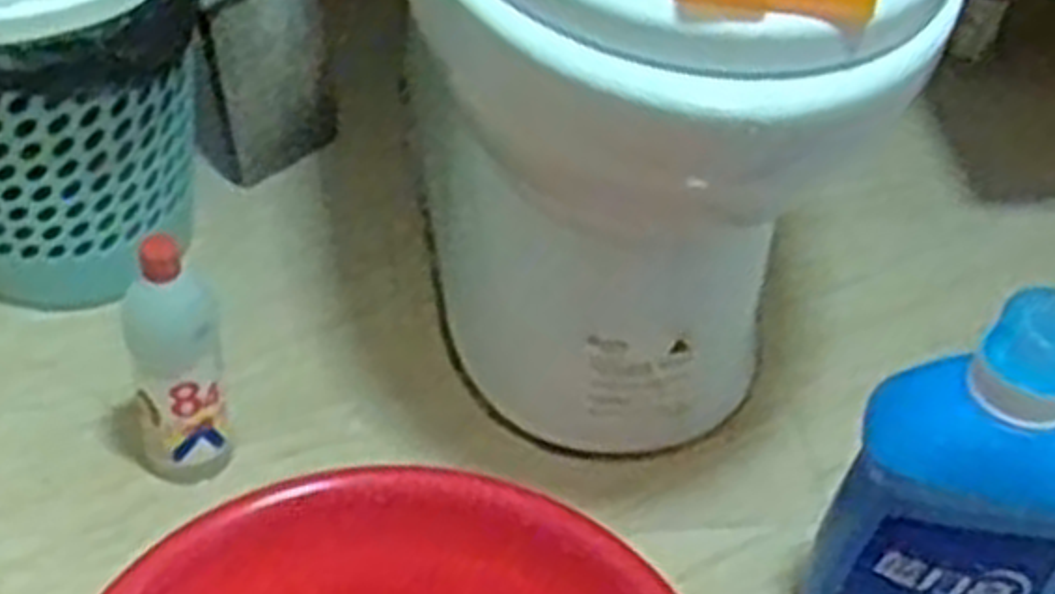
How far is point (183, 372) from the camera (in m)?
0.968
